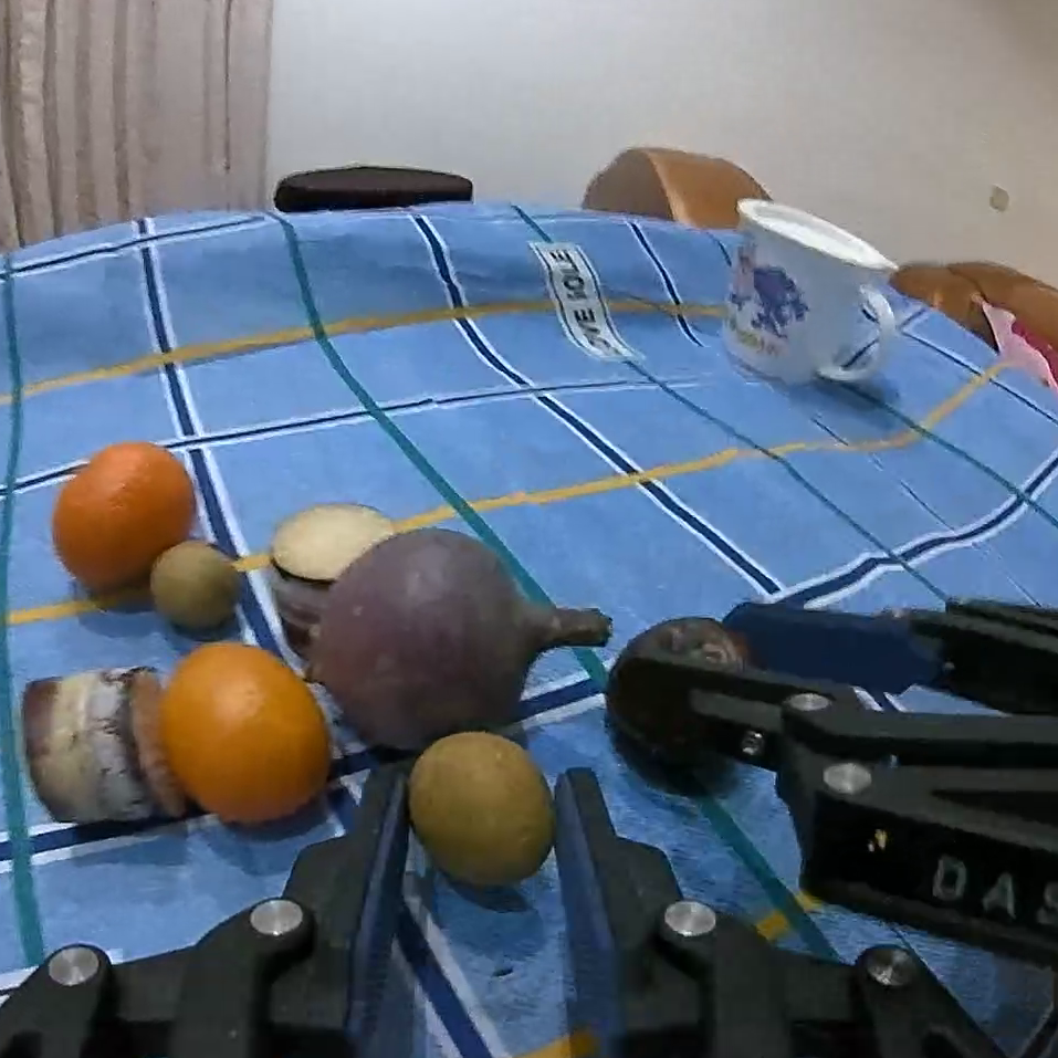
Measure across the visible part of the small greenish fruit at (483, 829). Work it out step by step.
Physical span: about 2.8 cm
Edges: (471, 732), (490, 886)
Span in pixels = sqrt((490 - 471)^2 + (886 - 732)^2) = 155 px
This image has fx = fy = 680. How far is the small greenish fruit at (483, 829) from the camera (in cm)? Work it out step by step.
Depth = focal length * physical span / span in pixels = 680 * 2.8 / 155 = 12.3 cm
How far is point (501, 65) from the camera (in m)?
1.812
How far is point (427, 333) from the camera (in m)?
0.331
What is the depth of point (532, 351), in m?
0.339
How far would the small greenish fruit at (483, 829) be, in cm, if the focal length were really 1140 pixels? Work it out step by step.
Depth = focal length * physical span / span in pixels = 1140 * 2.8 / 155 = 20.6 cm
